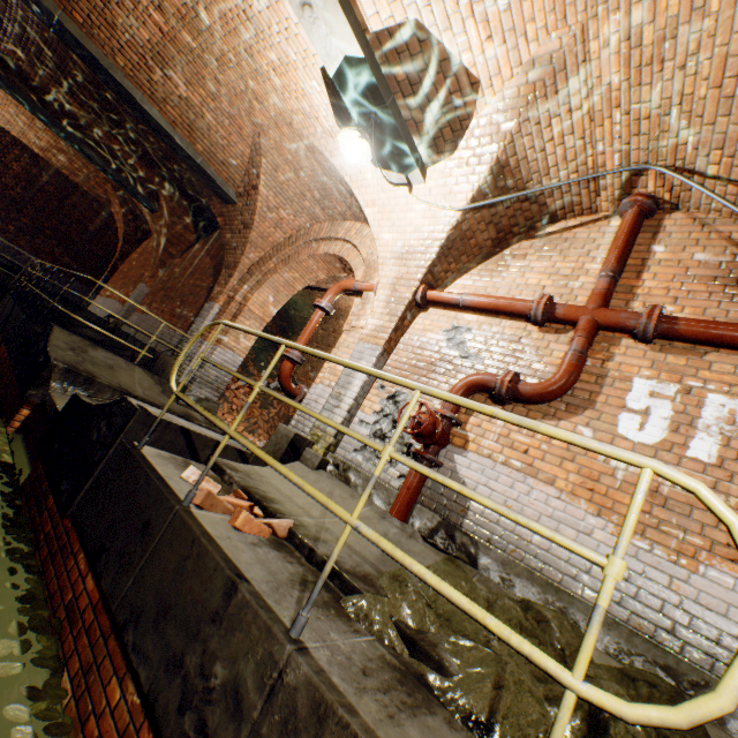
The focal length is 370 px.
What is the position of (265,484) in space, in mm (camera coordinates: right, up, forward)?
(-1054, -1184, 3770)

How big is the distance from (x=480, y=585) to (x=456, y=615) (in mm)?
620

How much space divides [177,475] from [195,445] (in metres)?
0.74

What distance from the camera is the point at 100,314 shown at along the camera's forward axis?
43.4 feet

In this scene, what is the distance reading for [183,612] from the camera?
1961mm

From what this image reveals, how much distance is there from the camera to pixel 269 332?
1423cm

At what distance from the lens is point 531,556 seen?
128 inches

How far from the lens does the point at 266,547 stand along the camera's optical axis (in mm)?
2537

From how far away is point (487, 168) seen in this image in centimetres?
423

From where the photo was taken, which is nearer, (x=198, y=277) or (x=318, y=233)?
(x=318, y=233)

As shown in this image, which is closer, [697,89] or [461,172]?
[697,89]

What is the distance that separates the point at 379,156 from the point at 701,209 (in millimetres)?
3625

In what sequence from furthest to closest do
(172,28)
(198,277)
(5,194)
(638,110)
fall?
(5,194) > (198,277) > (172,28) > (638,110)

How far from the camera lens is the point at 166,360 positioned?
7727mm

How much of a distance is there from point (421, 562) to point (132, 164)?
12.0 meters

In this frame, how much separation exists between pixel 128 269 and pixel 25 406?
10717 mm

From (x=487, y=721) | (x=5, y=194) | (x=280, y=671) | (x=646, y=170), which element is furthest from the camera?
(x=5, y=194)

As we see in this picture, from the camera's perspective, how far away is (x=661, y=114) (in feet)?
11.0

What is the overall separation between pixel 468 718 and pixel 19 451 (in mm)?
6324

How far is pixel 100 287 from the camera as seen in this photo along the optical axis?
1460 centimetres

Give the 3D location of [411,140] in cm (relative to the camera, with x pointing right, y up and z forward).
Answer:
(51, 277, 446)

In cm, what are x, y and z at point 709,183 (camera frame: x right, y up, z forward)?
(331, 180, 359)

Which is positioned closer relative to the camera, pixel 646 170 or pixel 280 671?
pixel 280 671
